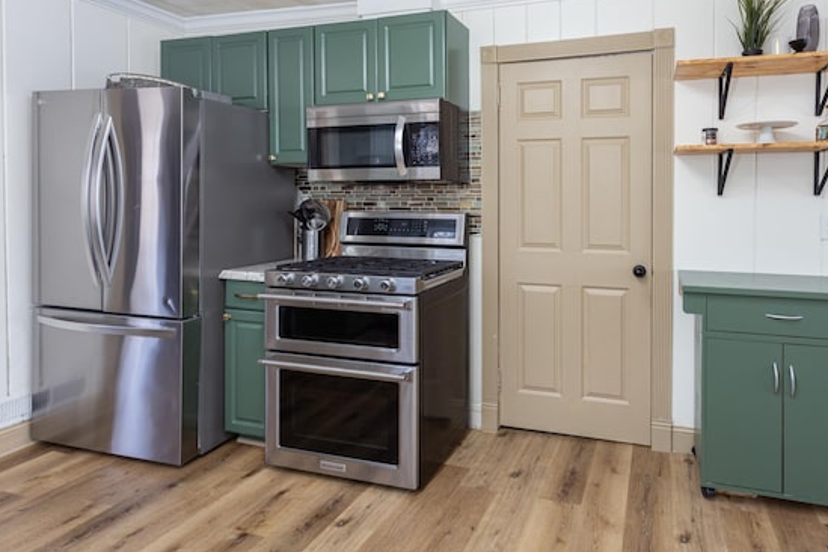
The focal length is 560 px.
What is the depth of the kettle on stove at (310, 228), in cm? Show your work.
Endpoints: (310, 198), (310, 260)
Physical span ~ 35.9 cm
Apparent span = 260 - 198 = 62 px
Distance from the camera = focal length * physical span / apparent span = 560 * 35.9 / 62 = 324.3 cm
